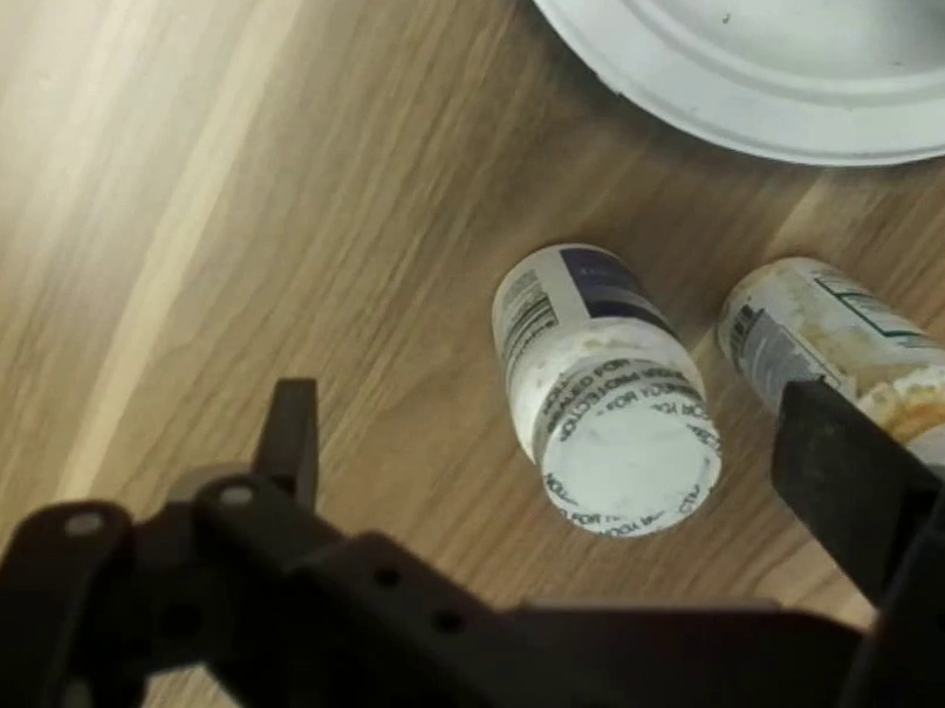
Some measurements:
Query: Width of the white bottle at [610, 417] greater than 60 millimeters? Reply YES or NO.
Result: NO
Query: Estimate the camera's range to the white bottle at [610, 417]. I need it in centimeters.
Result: 18.4
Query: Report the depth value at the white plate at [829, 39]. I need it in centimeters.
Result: 22.8
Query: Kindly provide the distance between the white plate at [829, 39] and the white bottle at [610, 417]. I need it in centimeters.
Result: 12.5
